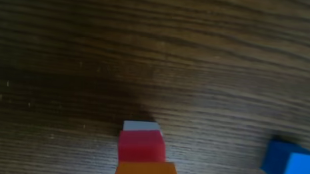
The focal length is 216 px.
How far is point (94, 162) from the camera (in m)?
0.171
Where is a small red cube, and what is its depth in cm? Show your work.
Position in the image: (141, 146)
Endpoints: (118, 146), (164, 146)
Size in the image = 164 − 118 = 46 px
Real size ≈ 2.7 cm
Distance from the camera = focal length × real size ÷ size in the image = 216 × 2.7 ÷ 46 = 12.7 cm
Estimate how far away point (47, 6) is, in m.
0.144
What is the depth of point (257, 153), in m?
0.177
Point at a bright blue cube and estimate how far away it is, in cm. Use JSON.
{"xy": [292, 166], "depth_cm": 15.2}
